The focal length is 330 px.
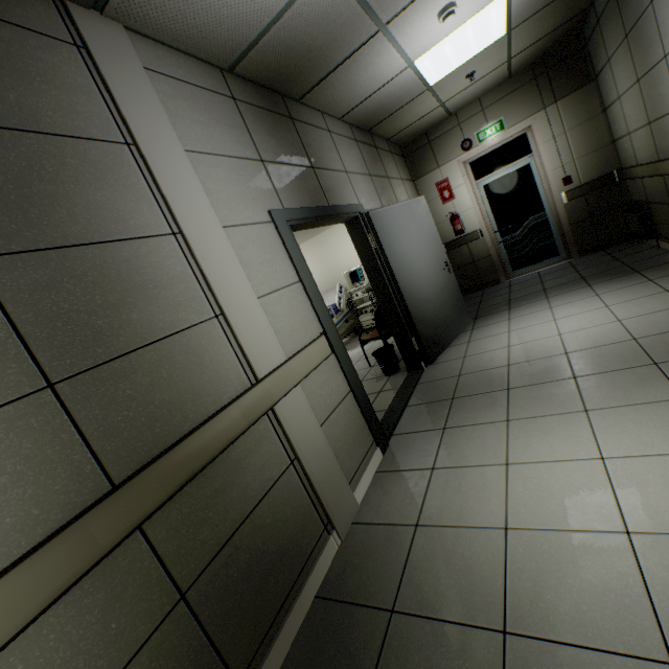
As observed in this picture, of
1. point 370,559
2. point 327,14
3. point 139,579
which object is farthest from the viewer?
point 327,14

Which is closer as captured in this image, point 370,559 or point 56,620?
point 56,620

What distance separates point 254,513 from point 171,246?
1.46 m

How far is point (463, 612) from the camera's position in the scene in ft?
4.80

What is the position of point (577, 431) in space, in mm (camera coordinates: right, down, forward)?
(1571, 625, 2162)

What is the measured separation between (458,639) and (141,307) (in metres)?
1.97

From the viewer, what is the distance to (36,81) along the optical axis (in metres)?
1.44

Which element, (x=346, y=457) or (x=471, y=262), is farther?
(x=471, y=262)

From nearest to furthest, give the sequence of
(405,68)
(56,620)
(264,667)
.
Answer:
(56,620), (264,667), (405,68)

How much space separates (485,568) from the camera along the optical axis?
160cm

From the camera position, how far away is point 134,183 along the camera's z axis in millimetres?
1686

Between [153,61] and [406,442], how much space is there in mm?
3215

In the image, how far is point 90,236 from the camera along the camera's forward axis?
145 cm

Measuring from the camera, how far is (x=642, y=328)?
296cm

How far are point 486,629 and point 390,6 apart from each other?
13.3ft

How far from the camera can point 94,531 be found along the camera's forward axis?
1.14 m

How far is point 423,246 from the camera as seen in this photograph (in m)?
4.61

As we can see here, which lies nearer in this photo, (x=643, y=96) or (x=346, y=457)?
(x=346, y=457)

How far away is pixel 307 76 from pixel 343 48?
381mm

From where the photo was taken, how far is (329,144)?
12.5 ft

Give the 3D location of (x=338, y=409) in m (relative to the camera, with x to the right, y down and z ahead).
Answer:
(0.03, 0.57, 2.55)

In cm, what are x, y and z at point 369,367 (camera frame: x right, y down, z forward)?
(56, 52, 533)

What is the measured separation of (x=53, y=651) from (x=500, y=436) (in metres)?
2.52
